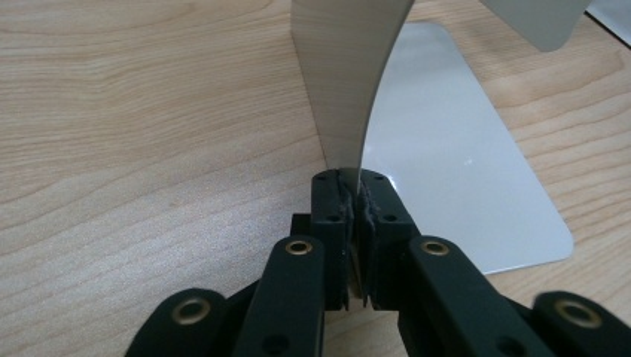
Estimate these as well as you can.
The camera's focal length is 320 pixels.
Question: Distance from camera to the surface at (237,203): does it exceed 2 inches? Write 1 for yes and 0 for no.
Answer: 1

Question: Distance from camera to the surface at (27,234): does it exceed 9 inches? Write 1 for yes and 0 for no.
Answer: 0

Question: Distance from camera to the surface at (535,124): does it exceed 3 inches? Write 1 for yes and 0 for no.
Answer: 1

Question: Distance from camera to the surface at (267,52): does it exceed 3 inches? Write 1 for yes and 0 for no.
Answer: 1

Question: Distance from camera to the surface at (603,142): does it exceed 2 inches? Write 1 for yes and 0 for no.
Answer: 1

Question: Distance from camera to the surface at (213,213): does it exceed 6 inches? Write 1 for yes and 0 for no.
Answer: 0

